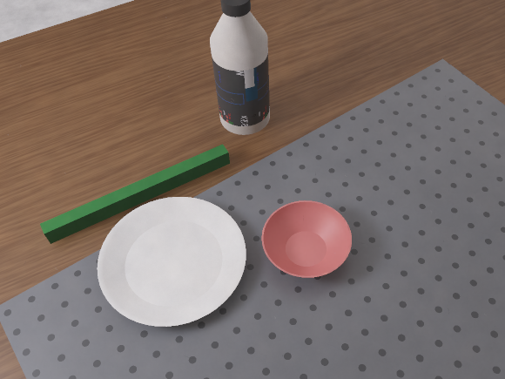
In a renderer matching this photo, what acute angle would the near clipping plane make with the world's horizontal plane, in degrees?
37

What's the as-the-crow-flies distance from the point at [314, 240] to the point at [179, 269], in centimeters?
14.4

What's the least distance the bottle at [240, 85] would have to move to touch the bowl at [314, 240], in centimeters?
13.1

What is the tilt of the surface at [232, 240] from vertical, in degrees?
66

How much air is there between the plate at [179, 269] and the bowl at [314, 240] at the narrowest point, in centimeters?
2.0

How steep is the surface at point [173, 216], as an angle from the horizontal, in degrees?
23

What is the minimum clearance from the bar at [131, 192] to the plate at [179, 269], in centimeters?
1.5

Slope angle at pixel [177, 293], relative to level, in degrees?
0

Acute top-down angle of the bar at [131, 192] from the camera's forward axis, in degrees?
65

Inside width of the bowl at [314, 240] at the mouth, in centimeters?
8.8

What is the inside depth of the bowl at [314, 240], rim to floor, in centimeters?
2.2

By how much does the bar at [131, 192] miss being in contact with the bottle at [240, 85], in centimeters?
3.6

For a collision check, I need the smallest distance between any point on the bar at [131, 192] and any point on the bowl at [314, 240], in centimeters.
10.2

